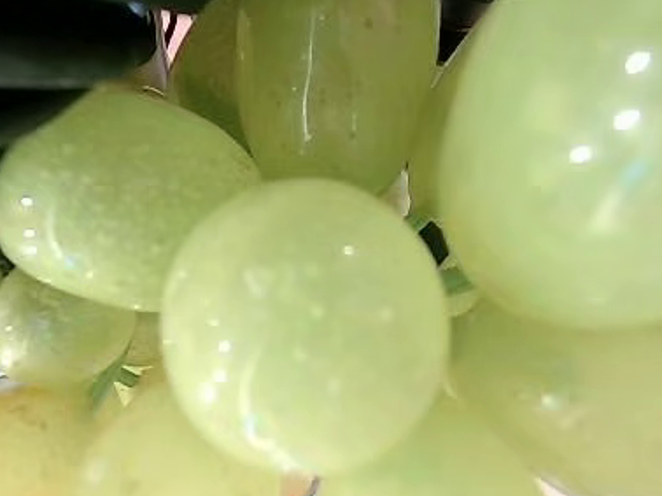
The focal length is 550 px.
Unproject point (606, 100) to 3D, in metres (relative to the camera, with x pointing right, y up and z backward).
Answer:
(0.024, 0.013, -0.052)

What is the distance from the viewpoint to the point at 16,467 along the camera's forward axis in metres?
0.069

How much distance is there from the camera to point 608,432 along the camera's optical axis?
6.3cm

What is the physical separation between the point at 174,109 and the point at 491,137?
0.120 feet

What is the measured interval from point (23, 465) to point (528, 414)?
64 millimetres

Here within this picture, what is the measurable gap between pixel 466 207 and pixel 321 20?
27 mm

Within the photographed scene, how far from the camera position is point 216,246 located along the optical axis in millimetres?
58

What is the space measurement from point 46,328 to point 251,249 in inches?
1.39

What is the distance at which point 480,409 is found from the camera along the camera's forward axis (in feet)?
0.224

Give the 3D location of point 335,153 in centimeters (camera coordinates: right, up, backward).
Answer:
(0.1, 1.2, -7.2)

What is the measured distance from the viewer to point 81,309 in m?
0.073

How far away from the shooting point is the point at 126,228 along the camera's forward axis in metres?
0.062

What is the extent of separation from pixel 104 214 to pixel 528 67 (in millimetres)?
46

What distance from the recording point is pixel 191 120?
2.68 inches

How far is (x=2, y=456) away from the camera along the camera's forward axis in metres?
0.069

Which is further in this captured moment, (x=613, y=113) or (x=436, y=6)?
(x=436, y=6)

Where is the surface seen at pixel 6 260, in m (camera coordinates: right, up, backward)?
(-0.043, -0.002, -0.072)

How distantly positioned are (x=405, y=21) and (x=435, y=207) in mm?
22

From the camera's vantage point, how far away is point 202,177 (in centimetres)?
6.6
